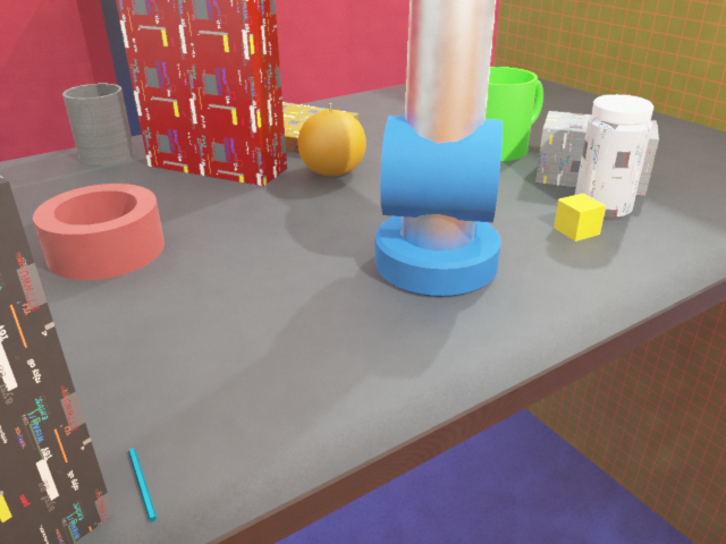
Prompt: What is the depth value of pixel [368, 240]?
Response: 65.7 centimeters

Prompt: Distance of pixel [195, 110] from the lens?
Response: 76.0 centimeters

Prompt: Estimate the extra distance from the camera to pixel [150, 65] compared with pixel [8, 277].
Response: 47.5 centimeters

